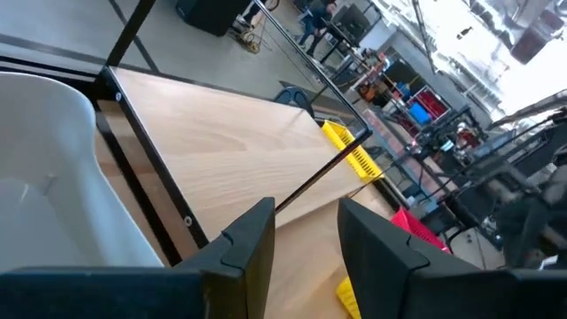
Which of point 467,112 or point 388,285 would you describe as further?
point 467,112

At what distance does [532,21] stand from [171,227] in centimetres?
474.5

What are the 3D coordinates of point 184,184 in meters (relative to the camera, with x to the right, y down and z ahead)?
(-0.082, 0.019, 0.234)

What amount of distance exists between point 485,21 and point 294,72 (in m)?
2.70

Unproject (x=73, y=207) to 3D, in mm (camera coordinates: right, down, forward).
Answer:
(-139, 30, 186)

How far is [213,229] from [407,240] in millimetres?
177

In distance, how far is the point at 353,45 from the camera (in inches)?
179.12

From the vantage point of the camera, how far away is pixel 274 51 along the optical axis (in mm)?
4484

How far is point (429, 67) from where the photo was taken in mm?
4281

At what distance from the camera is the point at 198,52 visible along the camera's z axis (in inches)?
103.64

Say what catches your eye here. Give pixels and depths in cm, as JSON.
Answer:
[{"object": "shelf", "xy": [221, 141], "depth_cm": 31.5}]

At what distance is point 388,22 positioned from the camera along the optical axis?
14.404ft

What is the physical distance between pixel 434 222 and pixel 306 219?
1.340 ft

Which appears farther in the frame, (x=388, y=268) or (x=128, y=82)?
(x=128, y=82)

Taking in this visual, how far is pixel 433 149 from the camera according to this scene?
1.64m

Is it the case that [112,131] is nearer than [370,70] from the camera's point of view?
Yes

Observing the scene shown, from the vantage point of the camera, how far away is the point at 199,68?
95.39 inches

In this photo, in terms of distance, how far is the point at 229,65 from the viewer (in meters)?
2.95
